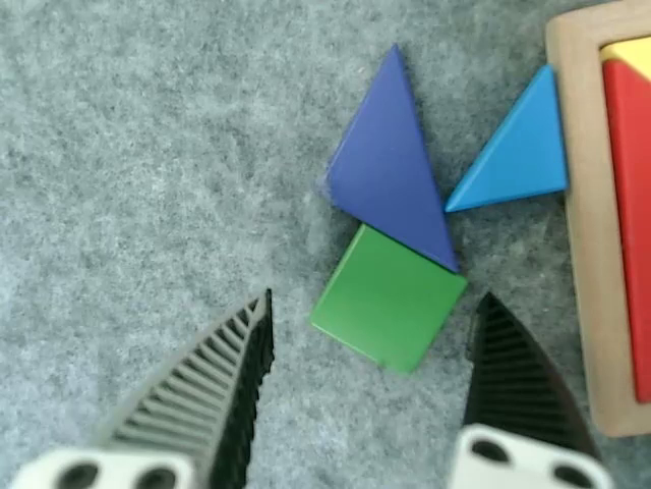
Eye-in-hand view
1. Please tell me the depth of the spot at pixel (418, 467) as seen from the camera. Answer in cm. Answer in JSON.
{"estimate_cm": 15.2}
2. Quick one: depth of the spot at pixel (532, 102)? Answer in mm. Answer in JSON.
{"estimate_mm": 126}
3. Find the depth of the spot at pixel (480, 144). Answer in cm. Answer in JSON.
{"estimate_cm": 13.6}
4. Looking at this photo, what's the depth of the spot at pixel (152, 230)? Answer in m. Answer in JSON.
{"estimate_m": 0.149}
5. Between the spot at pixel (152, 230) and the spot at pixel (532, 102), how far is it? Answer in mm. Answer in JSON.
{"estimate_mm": 120}
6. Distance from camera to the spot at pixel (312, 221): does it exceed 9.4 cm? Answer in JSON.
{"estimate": true}
